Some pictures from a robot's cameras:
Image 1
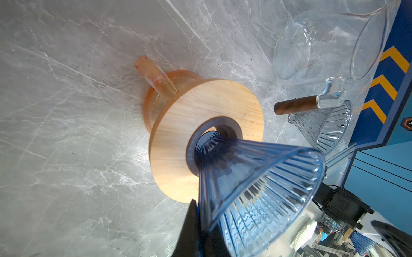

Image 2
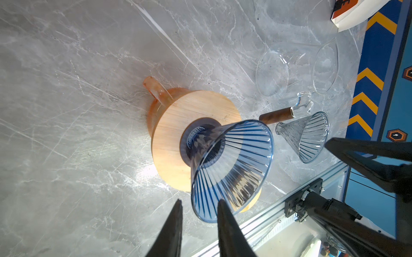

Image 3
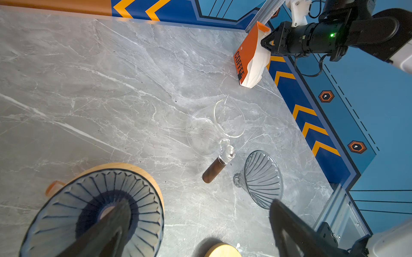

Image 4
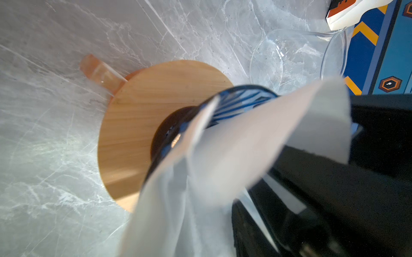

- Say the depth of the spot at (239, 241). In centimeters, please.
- Approximately 7.4 cm.
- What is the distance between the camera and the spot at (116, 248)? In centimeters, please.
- Its depth is about 21.2 cm.
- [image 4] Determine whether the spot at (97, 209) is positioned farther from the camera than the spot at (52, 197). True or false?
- true
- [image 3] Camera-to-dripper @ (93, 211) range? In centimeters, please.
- It's about 15.9 cm away.
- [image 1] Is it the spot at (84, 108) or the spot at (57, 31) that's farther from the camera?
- Looks like the spot at (84, 108).
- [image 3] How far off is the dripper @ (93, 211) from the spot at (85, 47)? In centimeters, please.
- 31.7 cm or so.
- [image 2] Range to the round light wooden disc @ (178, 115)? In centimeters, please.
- I'd say 15.4 cm.
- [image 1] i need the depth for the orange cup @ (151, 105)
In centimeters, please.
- Looks like 19.3 cm.
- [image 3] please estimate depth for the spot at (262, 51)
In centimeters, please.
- 44.1 cm from the camera.
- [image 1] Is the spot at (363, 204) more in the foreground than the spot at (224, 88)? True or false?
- false
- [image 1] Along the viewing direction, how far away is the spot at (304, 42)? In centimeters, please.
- The spot at (304, 42) sits about 28.6 cm away.
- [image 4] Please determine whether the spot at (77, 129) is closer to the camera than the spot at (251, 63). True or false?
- true
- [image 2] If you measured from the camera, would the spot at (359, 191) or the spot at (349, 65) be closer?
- The spot at (349, 65) is closer to the camera.
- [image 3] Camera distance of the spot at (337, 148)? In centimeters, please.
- The depth is 55.9 cm.
